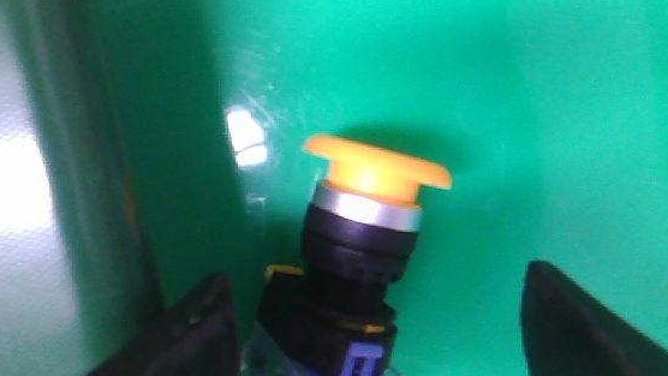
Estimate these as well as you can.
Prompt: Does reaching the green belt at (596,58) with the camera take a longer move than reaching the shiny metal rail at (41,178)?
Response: yes

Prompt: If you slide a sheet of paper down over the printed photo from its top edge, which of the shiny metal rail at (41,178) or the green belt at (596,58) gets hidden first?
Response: the green belt

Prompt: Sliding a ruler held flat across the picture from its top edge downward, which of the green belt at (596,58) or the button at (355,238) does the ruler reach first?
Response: the green belt

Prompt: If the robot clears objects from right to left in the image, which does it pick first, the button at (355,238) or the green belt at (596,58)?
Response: the green belt

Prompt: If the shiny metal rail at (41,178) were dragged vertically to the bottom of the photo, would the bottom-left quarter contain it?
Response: yes

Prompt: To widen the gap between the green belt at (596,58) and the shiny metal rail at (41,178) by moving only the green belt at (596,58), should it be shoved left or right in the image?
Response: right

